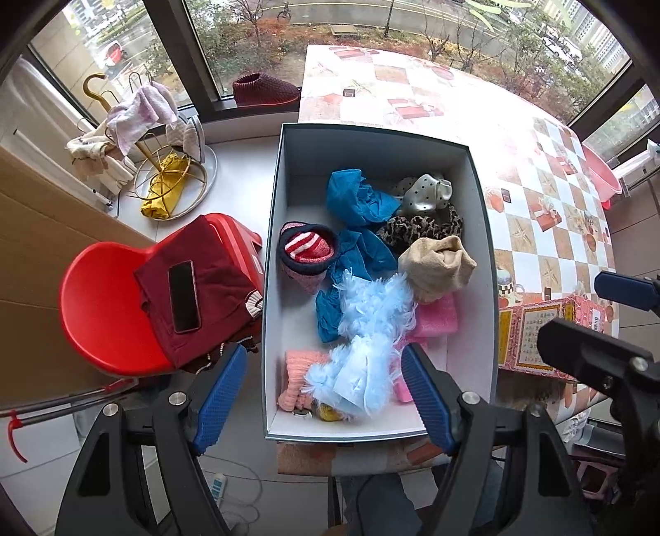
What depth does the camera see the spot at (411, 206) at in mm? -> Depth: 261 mm.
How far does the spot at (236, 192) lie from the point of view of this shot in mm? -> The camera is 907 mm from the spot at (236, 192).
Would you say the spot at (189, 295) is behind the spot at (439, 127), depth-wise, from the camera's view? -> yes
Tell me how far into the scene the spot at (366, 151) sits, measured from the camera. Answer in mm. -> Somewhere near 253 mm.
distance camera the spot at (508, 120)
Answer in mm. -> Close to 351 mm.
Give me the depth of the spot at (388, 490). Answer in mm. -> Roughly 319 mm.
